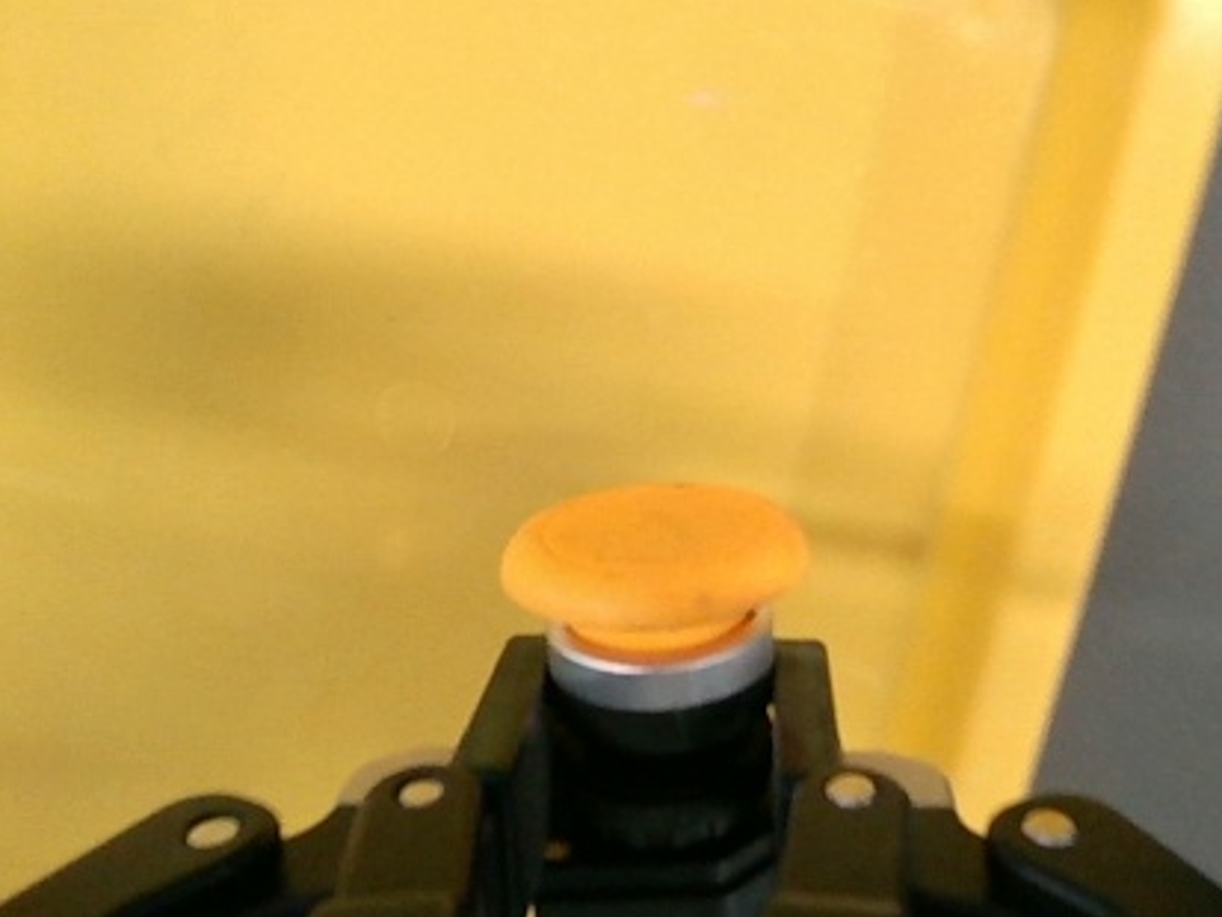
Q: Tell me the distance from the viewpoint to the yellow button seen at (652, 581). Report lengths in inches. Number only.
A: 5.3
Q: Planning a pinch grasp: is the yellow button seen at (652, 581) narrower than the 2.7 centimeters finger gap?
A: No
